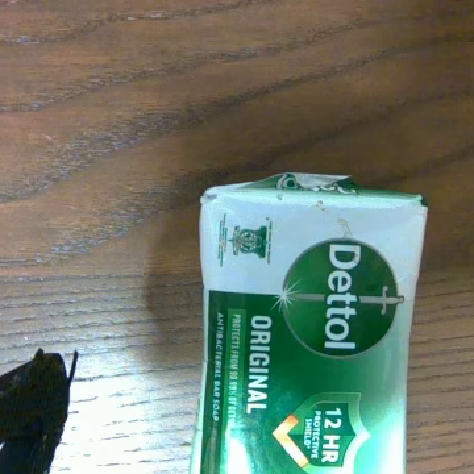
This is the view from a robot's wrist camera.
1. What's the forward offset of the green Dettol soap packet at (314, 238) from the fingertips along the tool axis?
1.7 cm
2. Compute the lateral displacement of the green Dettol soap packet from the center of the fingertips.
right: 0.9 cm
